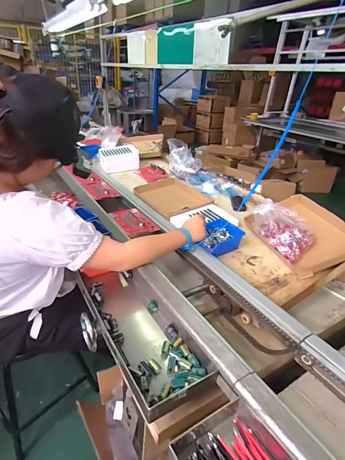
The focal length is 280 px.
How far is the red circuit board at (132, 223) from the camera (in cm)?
105.0
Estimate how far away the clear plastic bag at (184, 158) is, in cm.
141.0
